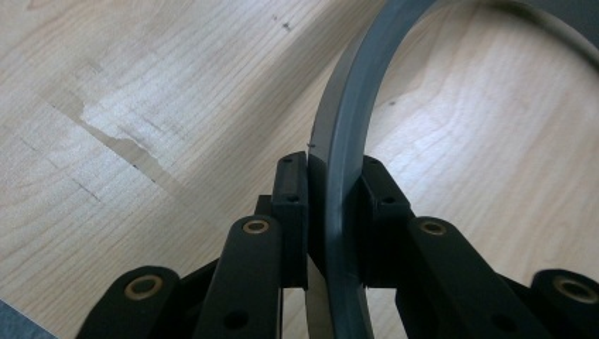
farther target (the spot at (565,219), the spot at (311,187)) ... the spot at (565,219)
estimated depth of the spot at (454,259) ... 6 cm
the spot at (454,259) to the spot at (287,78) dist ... 12 cm
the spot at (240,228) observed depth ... 7 cm
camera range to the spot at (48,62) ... 14 cm
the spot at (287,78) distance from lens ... 15 cm
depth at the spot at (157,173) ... 14 cm
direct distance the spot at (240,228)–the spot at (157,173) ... 9 cm
